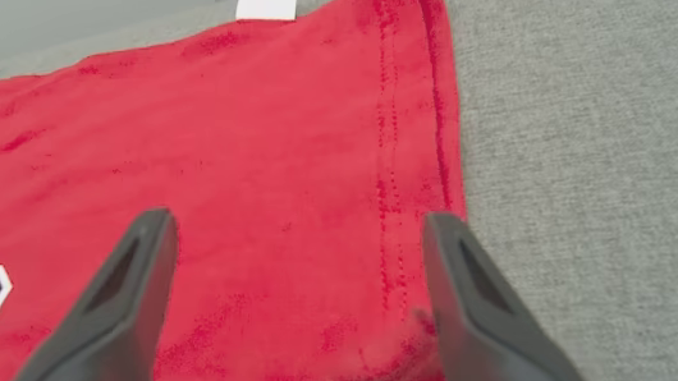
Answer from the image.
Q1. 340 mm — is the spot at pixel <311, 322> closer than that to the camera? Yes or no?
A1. Yes

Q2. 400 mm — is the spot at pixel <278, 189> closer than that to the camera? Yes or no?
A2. Yes

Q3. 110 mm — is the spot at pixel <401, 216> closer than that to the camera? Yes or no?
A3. No

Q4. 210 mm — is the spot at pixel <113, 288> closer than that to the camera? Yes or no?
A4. Yes

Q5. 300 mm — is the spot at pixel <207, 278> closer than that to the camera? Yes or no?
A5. Yes

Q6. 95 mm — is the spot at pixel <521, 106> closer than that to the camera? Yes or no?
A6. No

